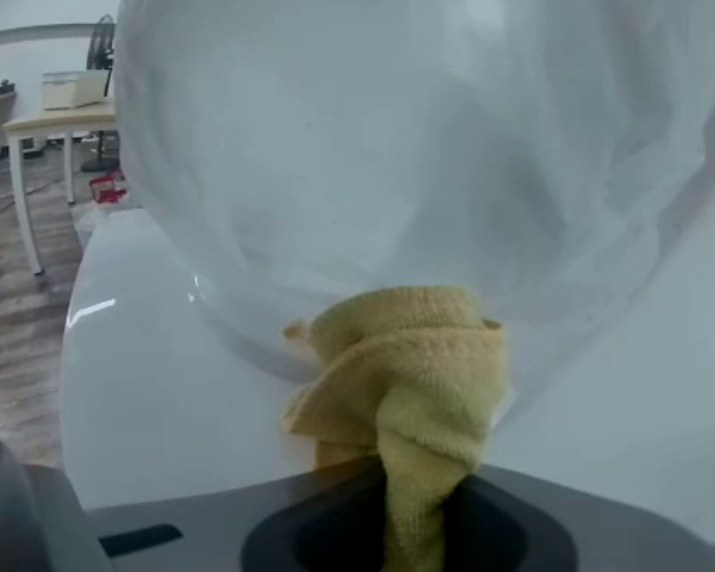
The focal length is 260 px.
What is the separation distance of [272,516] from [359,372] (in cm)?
5.3

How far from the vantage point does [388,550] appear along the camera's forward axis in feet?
0.228

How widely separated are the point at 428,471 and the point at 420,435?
1.4cm

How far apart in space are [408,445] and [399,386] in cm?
2.1

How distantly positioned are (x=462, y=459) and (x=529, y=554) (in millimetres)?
41

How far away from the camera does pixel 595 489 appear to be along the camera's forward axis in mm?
115

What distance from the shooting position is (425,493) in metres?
0.068

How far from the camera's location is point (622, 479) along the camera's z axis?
0.351 feet

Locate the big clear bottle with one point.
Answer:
[427,107]

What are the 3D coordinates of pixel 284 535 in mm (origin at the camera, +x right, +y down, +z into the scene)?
(-21, 58, 46)

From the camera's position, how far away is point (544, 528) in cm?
3.4

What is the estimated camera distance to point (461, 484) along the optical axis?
2.54 inches

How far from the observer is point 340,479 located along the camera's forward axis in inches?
2.87

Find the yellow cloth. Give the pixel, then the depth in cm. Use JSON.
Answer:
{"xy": [401, 399], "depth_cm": 8.0}

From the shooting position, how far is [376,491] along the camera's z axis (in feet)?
0.234

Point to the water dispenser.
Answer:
[140, 362]

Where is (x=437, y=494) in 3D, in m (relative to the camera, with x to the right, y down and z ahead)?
(0.025, 0.071, 0.067)
